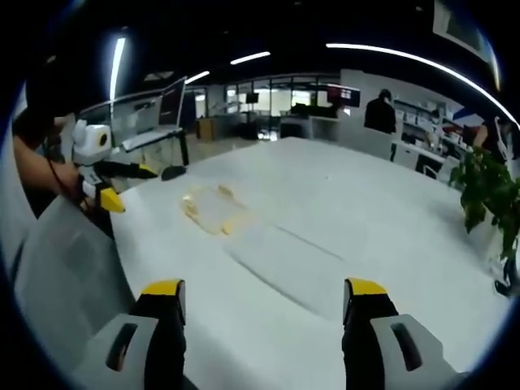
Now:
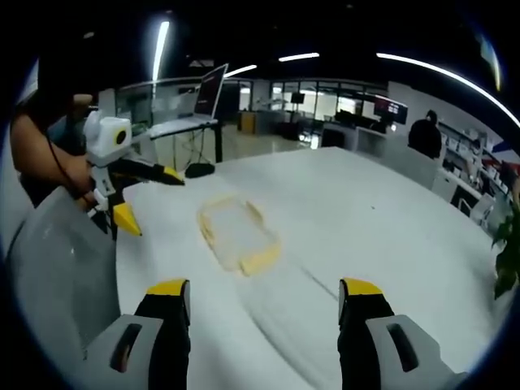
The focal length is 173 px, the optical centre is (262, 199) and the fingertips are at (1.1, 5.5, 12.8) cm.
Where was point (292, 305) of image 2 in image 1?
[271, 251]
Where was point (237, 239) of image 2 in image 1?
[216, 212]
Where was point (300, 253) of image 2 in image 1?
[270, 215]
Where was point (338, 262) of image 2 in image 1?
[308, 221]
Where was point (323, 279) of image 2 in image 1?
[295, 231]
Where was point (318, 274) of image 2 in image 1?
[290, 228]
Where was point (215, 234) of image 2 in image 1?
[198, 212]
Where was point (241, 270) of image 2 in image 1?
[224, 232]
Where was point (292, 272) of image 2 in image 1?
[267, 229]
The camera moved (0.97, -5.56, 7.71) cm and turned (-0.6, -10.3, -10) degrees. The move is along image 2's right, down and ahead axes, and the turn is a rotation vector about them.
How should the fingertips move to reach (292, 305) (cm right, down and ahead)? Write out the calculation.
Same point in image 1: (271, 251)
Lens distortion: too large to triangulate
Estimated depth ~ 19.3 cm
Right of the camera ~ 3.9 cm
Down from the camera ~ 13.9 cm
Offset = (right, down, depth) - fingertips = (3.9, 13.9, 19.3) - (1.1, 5.5, 12.8) = (2.8, 8.4, 6.5) cm
Between the fingers? no
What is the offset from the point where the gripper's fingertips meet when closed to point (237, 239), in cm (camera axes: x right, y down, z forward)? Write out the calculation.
Same point in image 1: (216, 212)
Lens distortion: small
With the camera's turn undone = (216, 212) rotated by (0.6, 10.3, 10) degrees = (247, 205)
Shift in y = 205 - 239 = -34 px
Pixels from centre = 205 - 199 = 6 px
Depth = (focal length * move down - pixels from centre * move ahead) / shift = (173 * (-5.56) - 6 * 7.71) / (-34) = (-961.88 - 46.26) / (-34) = -1008.14 / (-34) = 29.7 cm
Right of the camera = (x - centre x) * depth / focal length = (237 - 262) * 29.7 / 173 = -4.3 cm
Down from the camera = (y - centre y) * depth / focal length = (239 - 199) * 29.7 / 173 = 6.9 cm
Offset = (right, down, depth) - fingertips = (-4.3, 6.9, 29.7) - (1.1, 5.5, 12.8) = (-5.4, 1.4, 16.9) cm
Between the fingers? no
